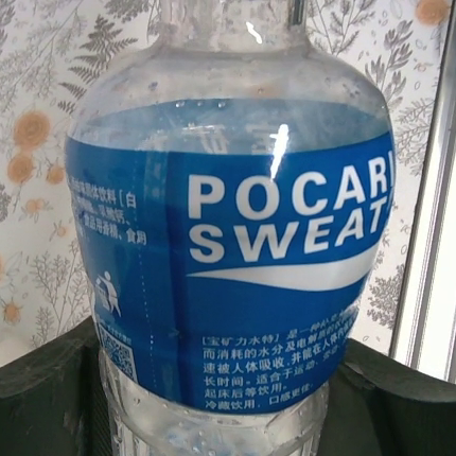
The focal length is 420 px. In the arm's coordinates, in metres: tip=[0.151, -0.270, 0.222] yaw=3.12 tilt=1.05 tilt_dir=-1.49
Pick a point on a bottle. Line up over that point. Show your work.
Bottle: pixel (231, 244)
Going straight down, the gripper lands at: (209, 307)
Error right in the image ≈ 0.020 m
Error up in the image ≈ 0.004 m
Image right, in the arm's axes = (cos(yaw), sin(yaw)) = (cos(3.12), sin(3.12)) = (-1.000, 0.022)
Image up, in the arm's axes = (-sin(yaw), cos(yaw)) = (-0.022, -1.000)
Move = error right × image right + error up × image up = 0.020 × (-1.000, 0.022) + 0.004 × (-0.022, -1.000) = (-0.020, -0.004) m
Target = tip + move = (0.151, -0.270) + (-0.020, -0.004) = (0.131, -0.274) m
Distance to move = √((-0.020)² + (-0.004)²) = 0.02040 m
Lined up before the move (within 0.02 m)? 0.02040 ≥ 0.02, so no
